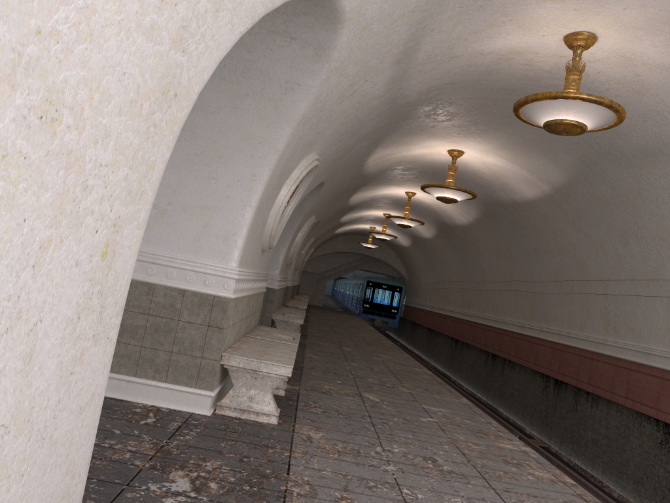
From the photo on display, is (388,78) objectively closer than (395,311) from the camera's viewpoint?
Yes

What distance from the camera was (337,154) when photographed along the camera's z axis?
7878mm

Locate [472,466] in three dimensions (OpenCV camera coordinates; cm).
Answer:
(112, 176, 475)

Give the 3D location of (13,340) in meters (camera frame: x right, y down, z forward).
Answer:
(-0.74, 0.21, 1.34)

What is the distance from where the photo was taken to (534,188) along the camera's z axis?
34.1ft

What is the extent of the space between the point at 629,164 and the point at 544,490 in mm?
4803

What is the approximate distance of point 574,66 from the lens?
552 centimetres

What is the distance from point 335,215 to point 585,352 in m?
8.85

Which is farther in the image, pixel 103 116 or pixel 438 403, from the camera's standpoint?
pixel 438 403

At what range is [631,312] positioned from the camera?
8.91m

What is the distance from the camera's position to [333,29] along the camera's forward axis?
3.71 m

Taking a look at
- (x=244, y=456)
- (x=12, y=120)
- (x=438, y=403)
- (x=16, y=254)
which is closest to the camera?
(x=12, y=120)

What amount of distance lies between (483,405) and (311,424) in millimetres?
10407

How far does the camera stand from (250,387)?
195 inches

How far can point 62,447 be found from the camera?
1.77 metres

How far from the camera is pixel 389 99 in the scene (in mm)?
6631

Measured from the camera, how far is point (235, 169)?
4.78 m

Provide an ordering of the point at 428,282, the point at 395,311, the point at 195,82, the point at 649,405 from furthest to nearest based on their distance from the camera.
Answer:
1. the point at 395,311
2. the point at 428,282
3. the point at 649,405
4. the point at 195,82

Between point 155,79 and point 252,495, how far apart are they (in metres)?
2.41

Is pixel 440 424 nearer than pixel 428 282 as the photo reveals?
Yes

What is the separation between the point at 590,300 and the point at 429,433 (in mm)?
5860

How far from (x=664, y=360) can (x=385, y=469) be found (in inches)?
220

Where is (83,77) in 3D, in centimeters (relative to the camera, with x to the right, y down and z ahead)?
(-58, -40, 134)
